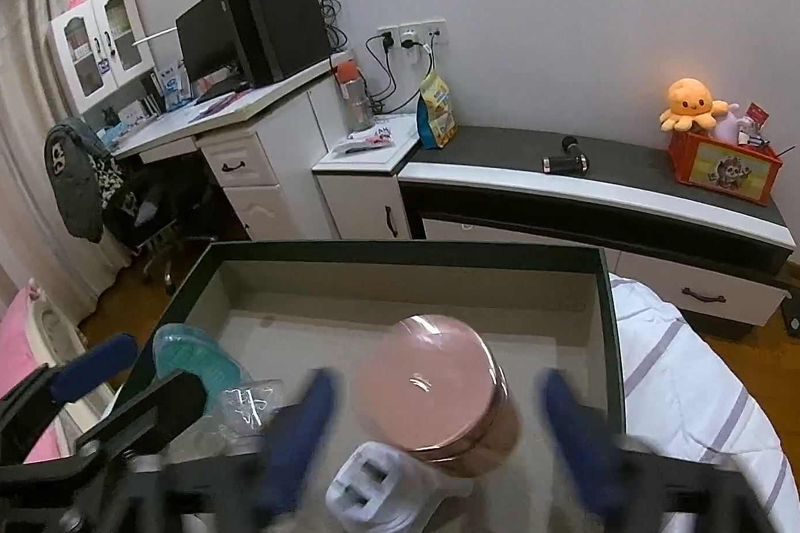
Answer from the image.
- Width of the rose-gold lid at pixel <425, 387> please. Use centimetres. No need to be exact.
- 4 cm
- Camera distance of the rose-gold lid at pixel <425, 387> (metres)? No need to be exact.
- 0.10 m
